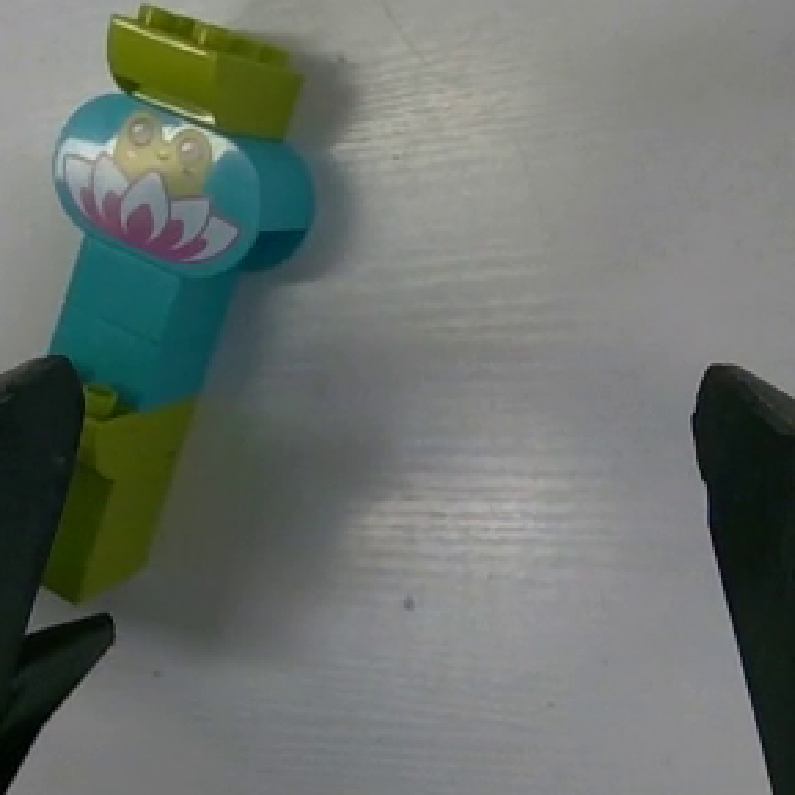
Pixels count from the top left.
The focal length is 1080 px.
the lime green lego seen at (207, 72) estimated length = 50 mm
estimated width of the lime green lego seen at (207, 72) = 23 mm
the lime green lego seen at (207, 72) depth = 256 mm
